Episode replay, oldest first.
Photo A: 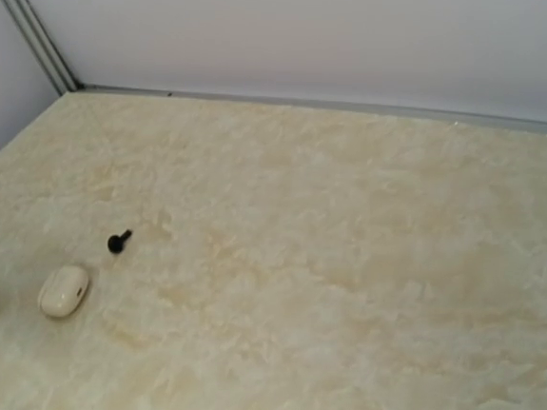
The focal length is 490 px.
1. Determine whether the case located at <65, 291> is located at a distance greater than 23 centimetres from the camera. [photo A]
Yes.
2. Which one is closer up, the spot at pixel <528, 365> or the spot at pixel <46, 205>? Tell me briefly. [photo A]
The spot at pixel <528, 365> sits closer.
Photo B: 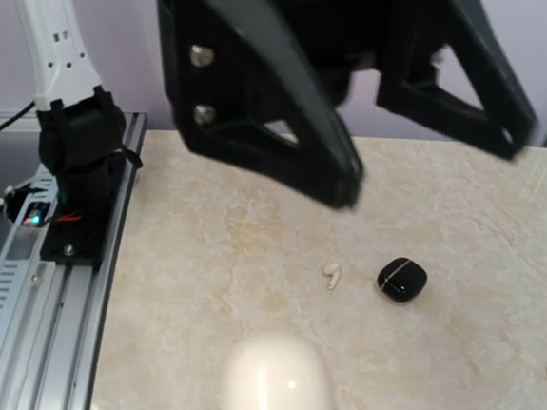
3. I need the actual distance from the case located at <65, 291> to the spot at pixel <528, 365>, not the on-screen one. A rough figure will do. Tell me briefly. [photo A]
About 38 centimetres apart.
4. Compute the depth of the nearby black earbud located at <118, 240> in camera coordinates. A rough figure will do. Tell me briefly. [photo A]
It's roughly 47 centimetres from the lens.
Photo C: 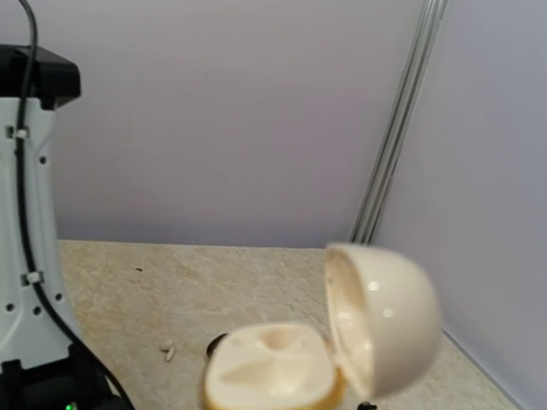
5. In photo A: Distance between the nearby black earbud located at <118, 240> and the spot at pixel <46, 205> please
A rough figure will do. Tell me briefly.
It comes to 18 centimetres.
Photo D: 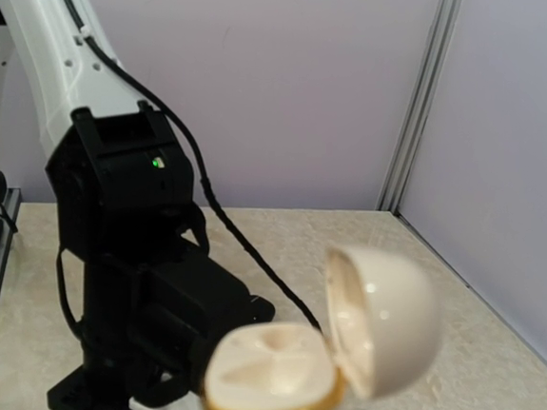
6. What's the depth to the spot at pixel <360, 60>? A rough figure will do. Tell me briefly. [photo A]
52 centimetres.
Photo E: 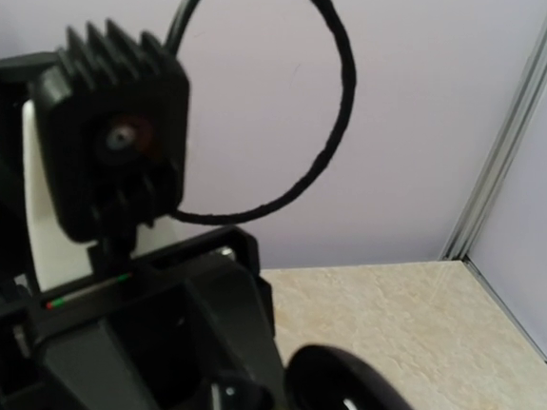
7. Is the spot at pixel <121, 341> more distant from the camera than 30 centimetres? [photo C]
Yes.
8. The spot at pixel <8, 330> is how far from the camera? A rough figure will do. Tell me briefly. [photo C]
Its depth is about 28 centimetres.
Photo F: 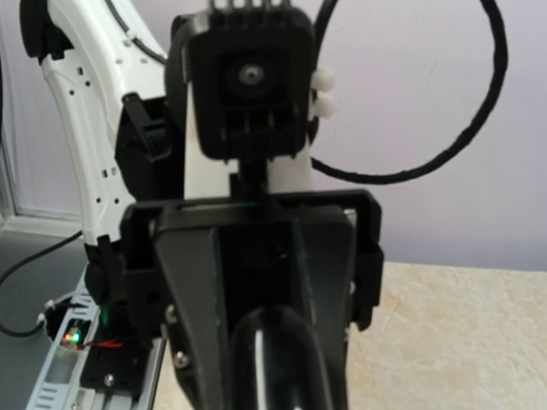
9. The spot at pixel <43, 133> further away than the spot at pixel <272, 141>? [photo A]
Yes.
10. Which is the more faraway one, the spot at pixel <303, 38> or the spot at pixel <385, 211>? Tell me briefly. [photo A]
My answer is the spot at pixel <303, 38>.
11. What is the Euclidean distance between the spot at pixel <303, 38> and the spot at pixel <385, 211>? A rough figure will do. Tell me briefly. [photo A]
Roughly 24 centimetres in a straight line.
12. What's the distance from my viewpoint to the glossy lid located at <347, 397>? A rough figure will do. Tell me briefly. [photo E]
Depth: 9 centimetres.
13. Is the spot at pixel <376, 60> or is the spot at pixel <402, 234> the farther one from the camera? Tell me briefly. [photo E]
I'd go with the spot at pixel <402, 234>.
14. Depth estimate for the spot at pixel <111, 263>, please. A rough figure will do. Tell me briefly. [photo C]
Roughly 75 centimetres.
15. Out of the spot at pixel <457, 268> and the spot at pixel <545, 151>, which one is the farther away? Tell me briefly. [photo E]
The spot at pixel <457, 268> is the farther one.
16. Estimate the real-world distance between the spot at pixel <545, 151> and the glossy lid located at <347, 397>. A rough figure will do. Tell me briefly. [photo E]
It's about 79 centimetres.
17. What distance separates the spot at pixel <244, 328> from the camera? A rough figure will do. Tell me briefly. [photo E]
13 centimetres.
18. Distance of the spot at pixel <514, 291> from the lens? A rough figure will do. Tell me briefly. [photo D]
Its depth is about 73 centimetres.
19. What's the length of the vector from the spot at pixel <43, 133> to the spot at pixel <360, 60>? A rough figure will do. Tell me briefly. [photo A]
My estimate is 52 centimetres.
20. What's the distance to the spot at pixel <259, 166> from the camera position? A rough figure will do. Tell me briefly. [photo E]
Roughly 69 centimetres.
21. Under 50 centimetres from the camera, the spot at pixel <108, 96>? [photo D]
Yes.
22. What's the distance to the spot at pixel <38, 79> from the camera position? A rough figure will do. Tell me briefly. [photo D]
Around 28 centimetres.
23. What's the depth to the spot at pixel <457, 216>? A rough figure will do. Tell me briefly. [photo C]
Estimated at 84 centimetres.
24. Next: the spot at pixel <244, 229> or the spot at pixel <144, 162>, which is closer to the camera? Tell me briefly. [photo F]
Going with the spot at pixel <244, 229>.
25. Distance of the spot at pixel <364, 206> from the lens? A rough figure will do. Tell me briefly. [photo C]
Its depth is about 105 centimetres.
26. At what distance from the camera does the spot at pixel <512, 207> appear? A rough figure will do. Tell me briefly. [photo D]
Maybe 74 centimetres.
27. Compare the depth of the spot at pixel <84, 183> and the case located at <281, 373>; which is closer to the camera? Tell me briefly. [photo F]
The case located at <281, 373> is nearer.
